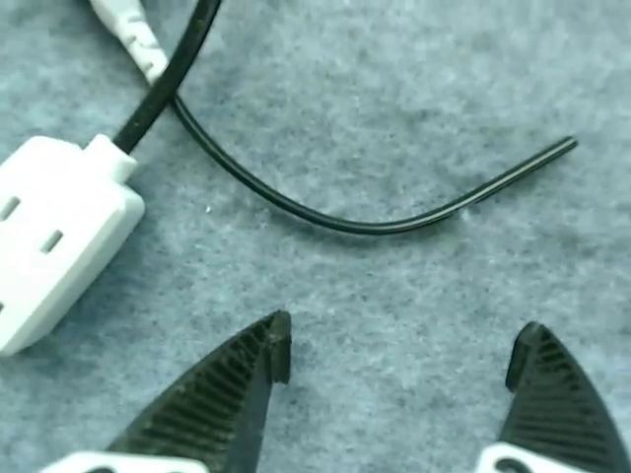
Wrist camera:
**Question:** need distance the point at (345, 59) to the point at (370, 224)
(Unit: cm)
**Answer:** It comes to 4.6cm.

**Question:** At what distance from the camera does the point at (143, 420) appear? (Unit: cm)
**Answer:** Roughly 7.8cm.

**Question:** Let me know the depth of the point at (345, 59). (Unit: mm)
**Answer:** The point at (345, 59) sits about 124mm away.

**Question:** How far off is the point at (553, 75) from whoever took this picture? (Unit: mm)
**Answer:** Depth: 126mm.

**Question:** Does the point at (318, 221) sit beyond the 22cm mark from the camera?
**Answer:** Nope.

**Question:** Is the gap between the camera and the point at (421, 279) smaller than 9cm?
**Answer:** Nope.

